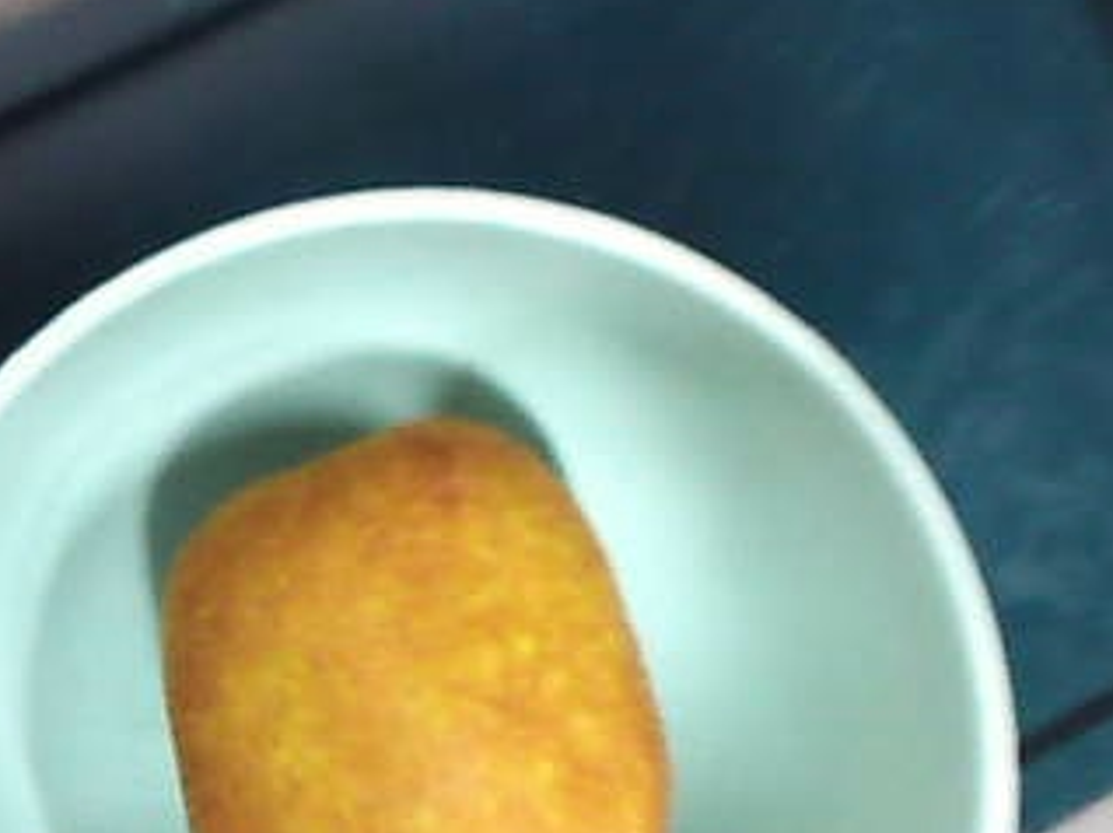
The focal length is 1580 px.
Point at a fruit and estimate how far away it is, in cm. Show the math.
Location: (418, 729)
Opposite edges: (188, 804), (640, 668)
Size in pixels = √((640 − 188)² + (804 − 668)²) = 472 px
True size ≈ 5.6 cm
Distance from the camera = focal length × true size / size in pixels = 1580 × 5.6 / 472 = 18.7 cm
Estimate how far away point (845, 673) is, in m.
0.187
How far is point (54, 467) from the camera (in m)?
0.187
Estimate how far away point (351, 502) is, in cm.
18.3
